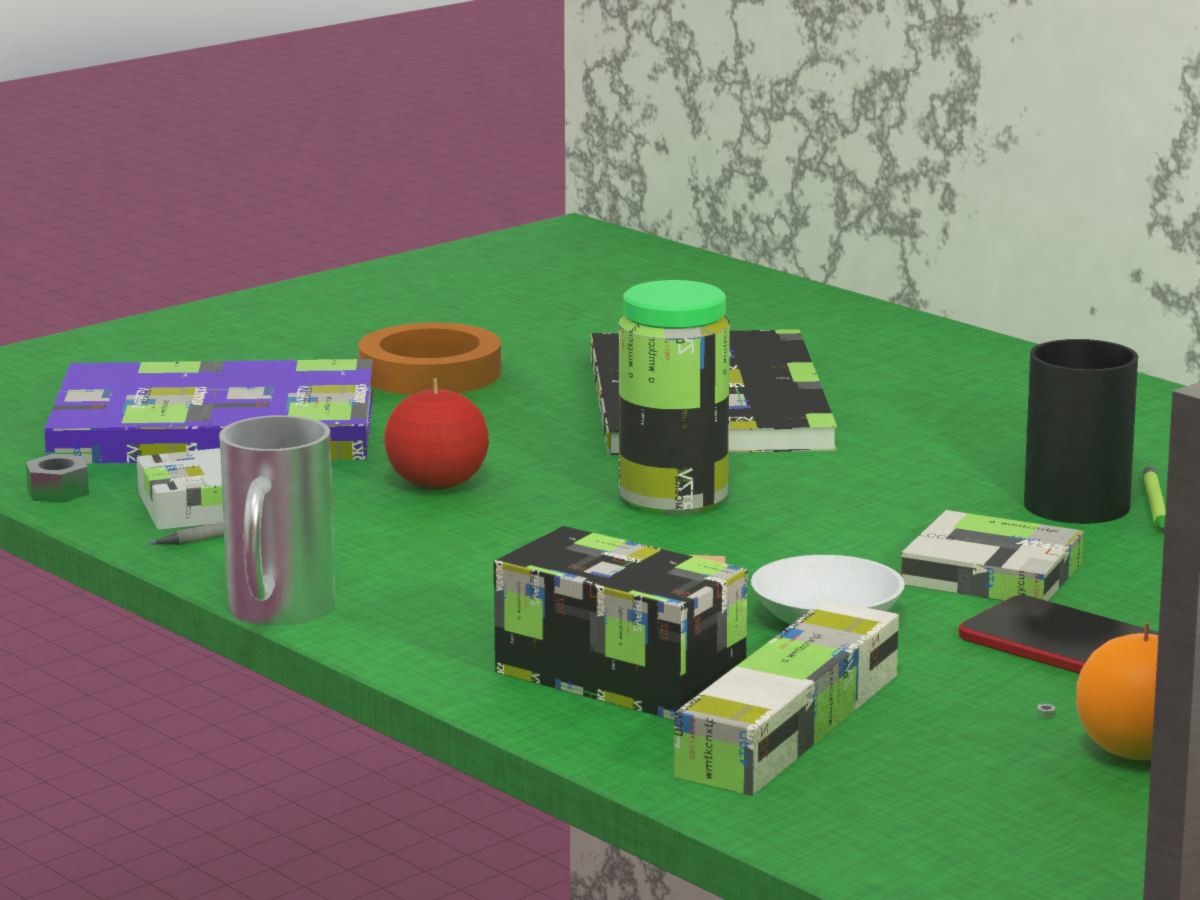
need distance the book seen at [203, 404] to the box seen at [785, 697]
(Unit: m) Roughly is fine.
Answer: About 0.7m, straight-line.
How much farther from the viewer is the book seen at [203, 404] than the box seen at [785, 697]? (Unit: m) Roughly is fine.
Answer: Roughly 0.5m farther from the camera.
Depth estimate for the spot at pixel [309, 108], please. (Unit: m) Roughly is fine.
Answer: I'd say 6.7m.
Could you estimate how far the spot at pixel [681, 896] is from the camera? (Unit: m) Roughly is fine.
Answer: 3.0m.
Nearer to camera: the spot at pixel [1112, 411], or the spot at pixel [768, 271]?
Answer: the spot at pixel [1112, 411]
